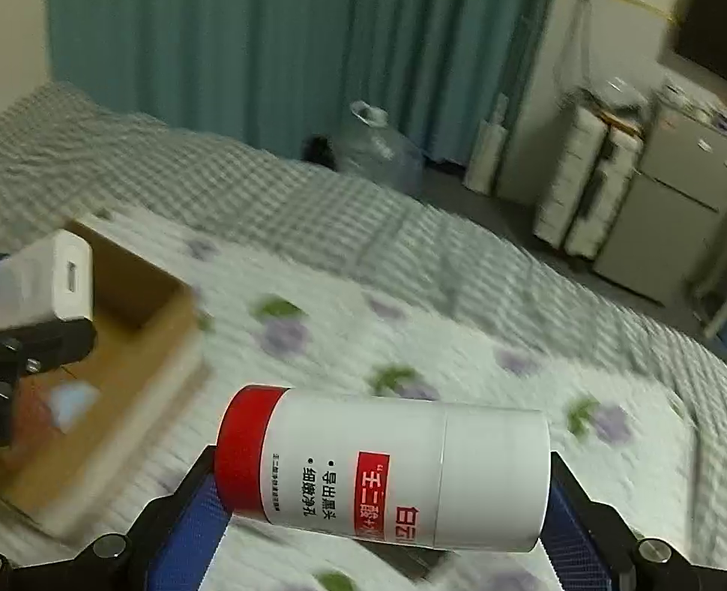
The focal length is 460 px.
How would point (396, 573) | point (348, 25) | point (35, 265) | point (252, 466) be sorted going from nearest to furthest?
point (252, 466) < point (35, 265) < point (396, 573) < point (348, 25)

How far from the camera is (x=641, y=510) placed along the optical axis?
0.325 metres

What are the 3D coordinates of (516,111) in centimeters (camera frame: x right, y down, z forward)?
(70.6, -88.0, 197.8)

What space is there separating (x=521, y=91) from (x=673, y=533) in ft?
6.660

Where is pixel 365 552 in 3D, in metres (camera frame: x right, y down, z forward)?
(0.000, 0.202, 0.325)

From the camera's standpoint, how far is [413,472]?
87 millimetres

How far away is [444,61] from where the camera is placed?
202.4 centimetres

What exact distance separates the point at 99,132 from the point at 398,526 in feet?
2.846

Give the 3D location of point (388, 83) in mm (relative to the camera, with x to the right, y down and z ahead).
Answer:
(119, -1093, 2204)

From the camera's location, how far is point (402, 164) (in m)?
1.728

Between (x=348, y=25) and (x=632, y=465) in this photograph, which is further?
(x=348, y=25)

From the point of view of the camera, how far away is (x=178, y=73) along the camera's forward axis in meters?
1.290

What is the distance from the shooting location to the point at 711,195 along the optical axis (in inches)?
54.81

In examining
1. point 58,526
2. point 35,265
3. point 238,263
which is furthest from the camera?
point 238,263

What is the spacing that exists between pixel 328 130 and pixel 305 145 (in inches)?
8.26

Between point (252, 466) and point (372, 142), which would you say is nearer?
point (252, 466)

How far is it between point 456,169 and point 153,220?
6.663 ft

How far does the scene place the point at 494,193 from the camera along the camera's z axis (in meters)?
2.264

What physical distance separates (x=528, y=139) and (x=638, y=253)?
75.2 cm

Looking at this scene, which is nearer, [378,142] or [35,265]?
[35,265]

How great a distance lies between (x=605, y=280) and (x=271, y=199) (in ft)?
5.497

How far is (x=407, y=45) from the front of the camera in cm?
204.6

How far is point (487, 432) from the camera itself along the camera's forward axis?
92 mm
